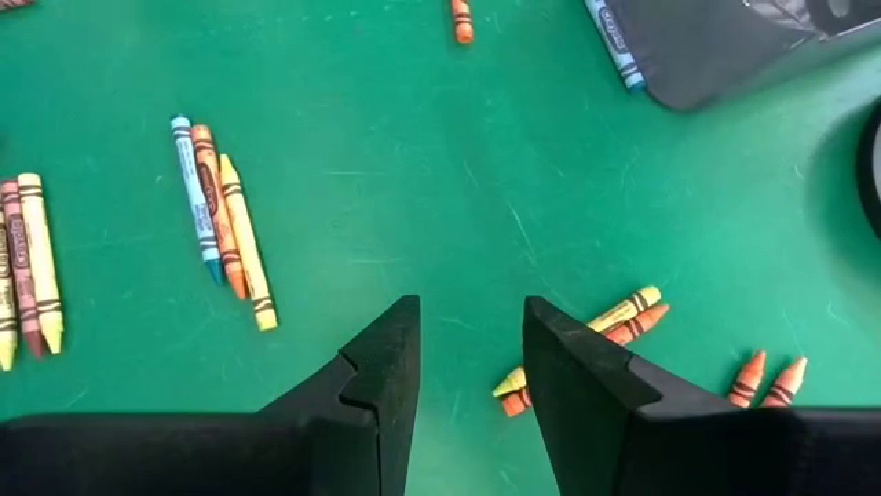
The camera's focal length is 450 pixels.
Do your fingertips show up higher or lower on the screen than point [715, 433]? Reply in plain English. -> In the camera image, the fingertips appear higher than point [715, 433].
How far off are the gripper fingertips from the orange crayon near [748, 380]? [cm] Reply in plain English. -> The distance separating the orange crayon near [748, 380] from the fingertips is 17.1 centimetres.
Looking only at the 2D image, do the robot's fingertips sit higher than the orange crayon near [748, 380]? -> Yes.
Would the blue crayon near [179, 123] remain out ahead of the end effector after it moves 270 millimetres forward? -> no
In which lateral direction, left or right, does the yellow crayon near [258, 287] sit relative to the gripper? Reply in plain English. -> To reach the yellow crayon near [258, 287], the hand has to go left.
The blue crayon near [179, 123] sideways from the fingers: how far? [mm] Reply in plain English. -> To be in line with the blue crayon near [179, 123], the fingertips should slide 144 millimetres to the left.
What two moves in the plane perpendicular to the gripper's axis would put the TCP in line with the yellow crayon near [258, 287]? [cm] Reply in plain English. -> The in-plane displacement from the gripper axis to the yellow crayon near [258, 287] amounts to 9.7 centimetres to the left and 4.0 centimetres down.
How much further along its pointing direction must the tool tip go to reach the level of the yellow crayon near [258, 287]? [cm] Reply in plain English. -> The fingertips would come level with the yellow crayon near [258, 287] after a forward move of 9.8 centimetres.
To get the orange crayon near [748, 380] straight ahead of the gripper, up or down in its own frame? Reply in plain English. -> In the tool frame, the vertical direction toward the orange crayon near [748, 380] is down.
